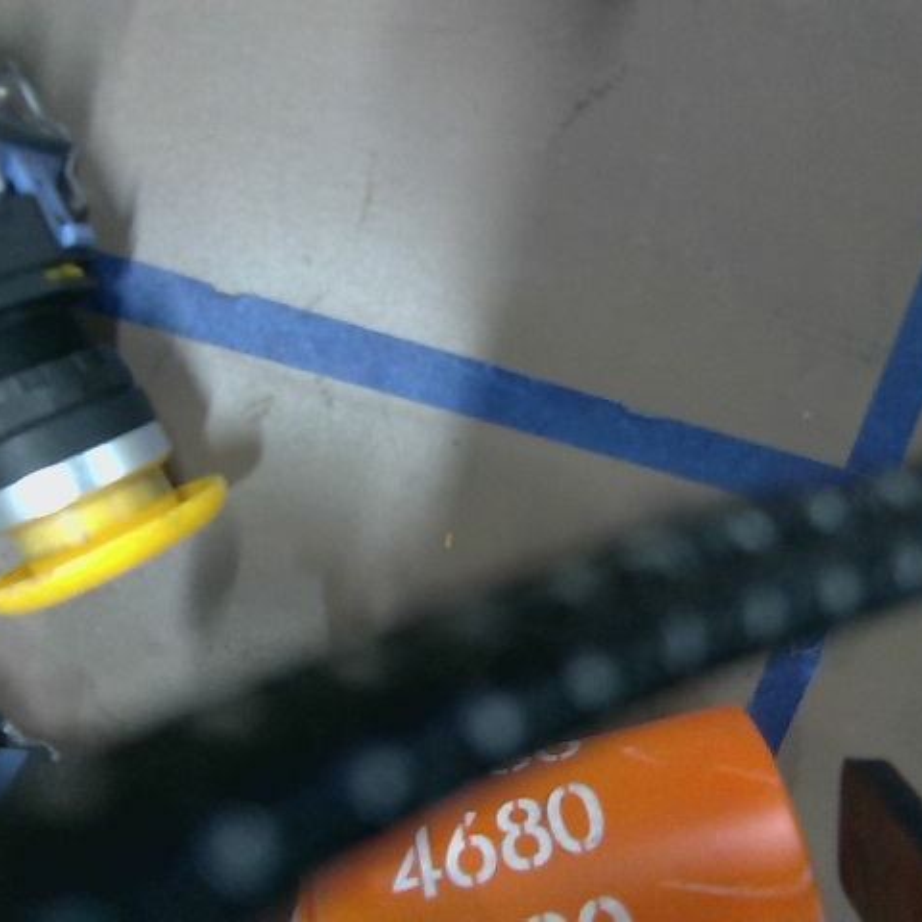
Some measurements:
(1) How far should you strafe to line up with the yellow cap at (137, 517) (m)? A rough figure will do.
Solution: 0.06 meters left
